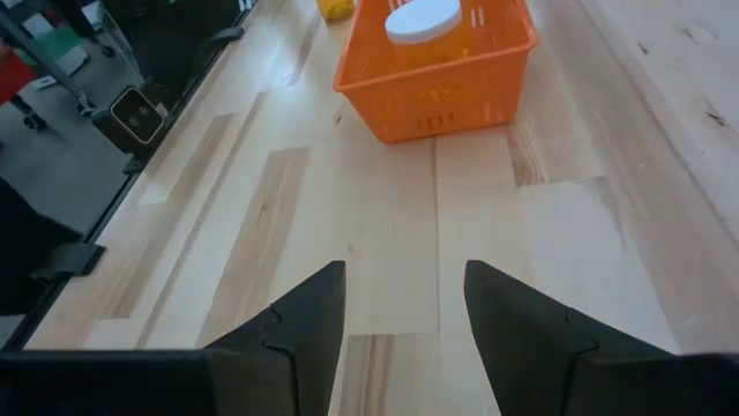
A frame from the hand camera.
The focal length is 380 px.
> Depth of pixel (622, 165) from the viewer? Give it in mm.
Pixel (622, 165) sits about 197 millimetres away.
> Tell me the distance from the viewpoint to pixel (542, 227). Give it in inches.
It's roughly 7.4 inches from the lens.
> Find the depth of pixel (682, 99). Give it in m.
The camera is 0.211 metres from pixel (682, 99).
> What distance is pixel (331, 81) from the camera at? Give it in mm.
Roughly 347 millimetres from the viewpoint.
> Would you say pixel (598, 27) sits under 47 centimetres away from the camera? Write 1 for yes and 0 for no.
1
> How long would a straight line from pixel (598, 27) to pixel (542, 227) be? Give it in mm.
About 188 millimetres apart.
